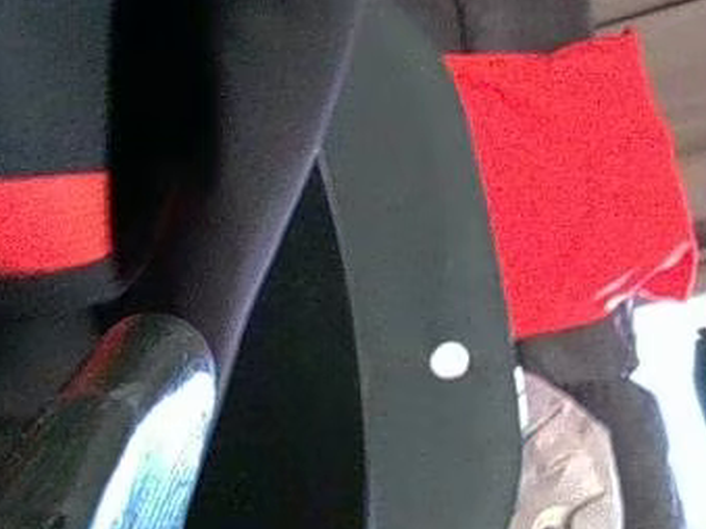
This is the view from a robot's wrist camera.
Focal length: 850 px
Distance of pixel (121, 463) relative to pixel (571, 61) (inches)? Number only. 43.3
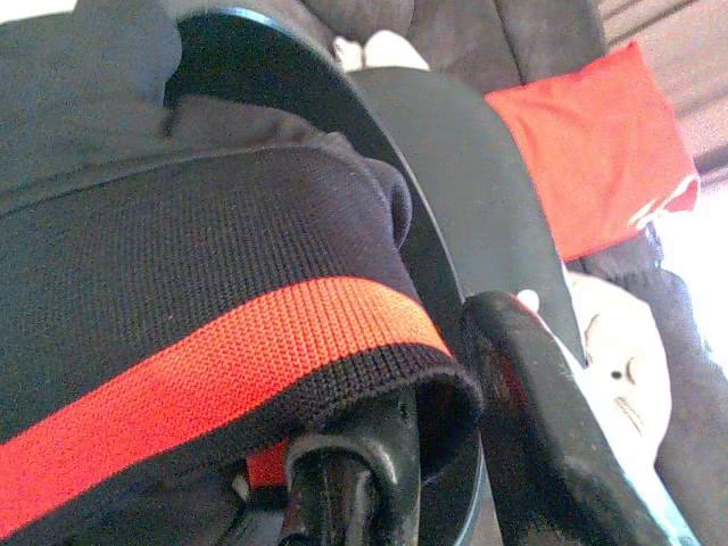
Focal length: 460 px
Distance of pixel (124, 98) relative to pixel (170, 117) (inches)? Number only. 0.5
